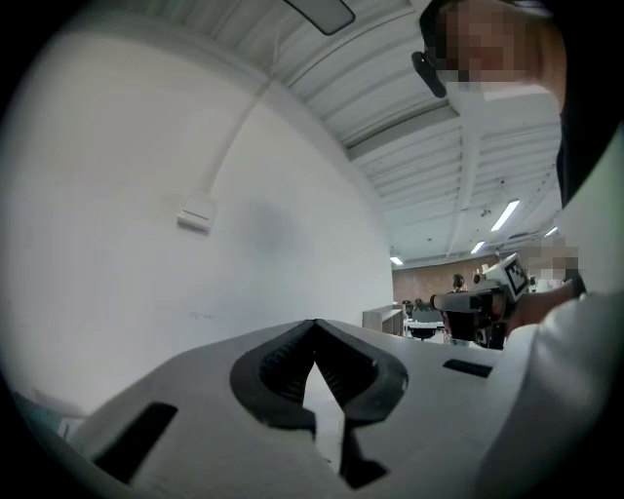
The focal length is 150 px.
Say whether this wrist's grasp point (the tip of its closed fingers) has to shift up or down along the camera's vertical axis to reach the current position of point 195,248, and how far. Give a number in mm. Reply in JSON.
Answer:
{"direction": "up", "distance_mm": 54}

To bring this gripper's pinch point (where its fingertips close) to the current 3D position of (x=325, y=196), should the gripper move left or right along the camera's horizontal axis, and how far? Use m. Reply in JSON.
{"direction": "right", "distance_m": 0.064}

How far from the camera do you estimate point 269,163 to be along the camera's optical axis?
0.581 metres

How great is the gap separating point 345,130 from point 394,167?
0.821m

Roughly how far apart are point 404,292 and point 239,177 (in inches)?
265.00

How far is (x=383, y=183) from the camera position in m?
1.920

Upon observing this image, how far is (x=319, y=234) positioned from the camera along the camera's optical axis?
75.5cm

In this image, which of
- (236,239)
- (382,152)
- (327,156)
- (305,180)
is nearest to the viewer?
(236,239)

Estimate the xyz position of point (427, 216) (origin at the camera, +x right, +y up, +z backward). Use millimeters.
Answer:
(2349, 653, -2562)

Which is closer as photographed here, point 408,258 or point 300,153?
point 300,153

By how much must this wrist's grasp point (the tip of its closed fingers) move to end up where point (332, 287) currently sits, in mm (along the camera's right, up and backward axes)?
(95, -156, -650)

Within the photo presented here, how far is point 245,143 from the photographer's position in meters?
0.495

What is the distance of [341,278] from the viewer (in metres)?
0.845

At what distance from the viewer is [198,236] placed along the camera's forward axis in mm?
343

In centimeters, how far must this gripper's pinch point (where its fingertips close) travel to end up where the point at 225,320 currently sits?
38.5

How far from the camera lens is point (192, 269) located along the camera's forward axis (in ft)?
1.048

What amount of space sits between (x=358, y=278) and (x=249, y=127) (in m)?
1.090

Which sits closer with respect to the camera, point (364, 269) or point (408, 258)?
point (364, 269)

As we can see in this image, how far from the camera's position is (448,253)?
172.04 inches

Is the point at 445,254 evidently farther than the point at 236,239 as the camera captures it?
Yes

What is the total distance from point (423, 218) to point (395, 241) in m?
1.385

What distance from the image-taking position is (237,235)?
1.423 ft

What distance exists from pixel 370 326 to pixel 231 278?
94.0cm

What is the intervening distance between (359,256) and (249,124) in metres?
1.062

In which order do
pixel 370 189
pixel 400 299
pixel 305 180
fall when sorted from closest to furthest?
pixel 305 180
pixel 370 189
pixel 400 299

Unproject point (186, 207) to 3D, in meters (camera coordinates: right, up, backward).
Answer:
(-0.315, 0.103, -0.293)

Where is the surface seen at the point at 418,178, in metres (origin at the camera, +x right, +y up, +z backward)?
(1.495, 0.991, -1.718)
